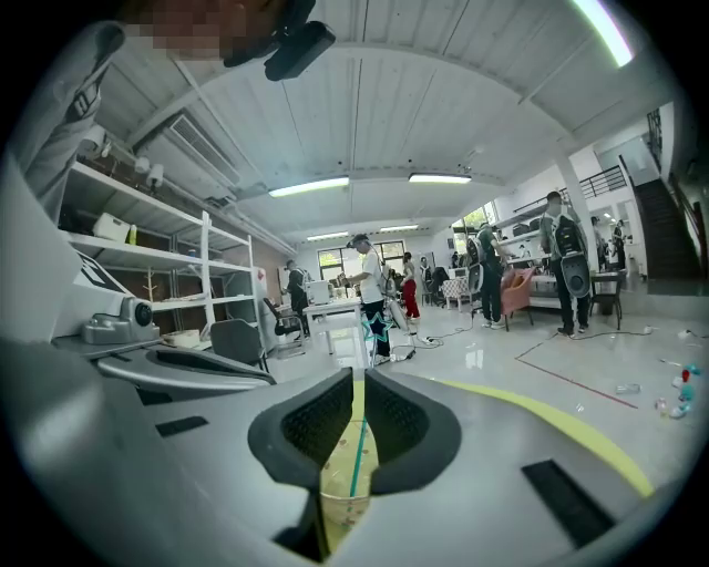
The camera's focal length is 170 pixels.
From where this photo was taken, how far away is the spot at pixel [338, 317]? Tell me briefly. The spot at pixel [338, 317] sits 2.05 m from the camera.
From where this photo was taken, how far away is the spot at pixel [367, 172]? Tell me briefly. The spot at pixel [367, 172] sits 2.52 m from the camera.
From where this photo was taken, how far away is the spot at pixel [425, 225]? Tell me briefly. The spot at pixel [425, 225] sits 4.79 m from the camera.
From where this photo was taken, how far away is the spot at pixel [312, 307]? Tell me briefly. The spot at pixel [312, 307] sits 1.76 m from the camera.
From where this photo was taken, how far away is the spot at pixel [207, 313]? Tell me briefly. The spot at pixel [207, 313] sits 1.36 m from the camera.
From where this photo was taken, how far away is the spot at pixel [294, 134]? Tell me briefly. The spot at pixel [294, 134] sits 1.58 m from the camera.
